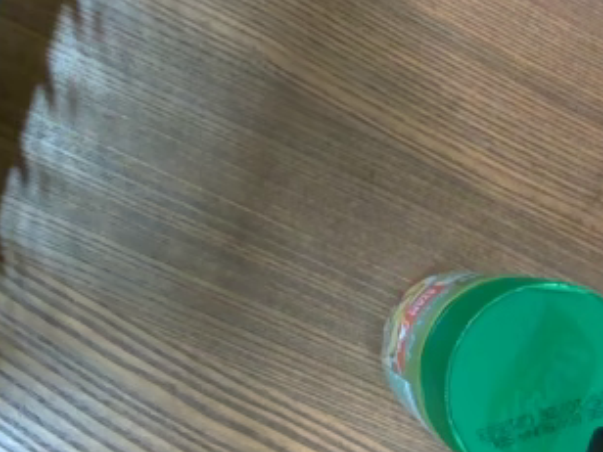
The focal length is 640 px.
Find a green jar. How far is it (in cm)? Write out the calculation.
Position in the image: (513, 362)
Endpoints: (445, 442), (593, 294)
Apparent size = √((593 − 445)² + (442 − 294)²) = 209 px
Real size ≈ 6.4 cm
Distance from the camera = focal length × real size ÷ apparent size = 640 × 6.4 ÷ 209 = 19.6 cm
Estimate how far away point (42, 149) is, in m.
0.272
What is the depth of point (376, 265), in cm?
27.6
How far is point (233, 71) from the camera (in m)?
0.276
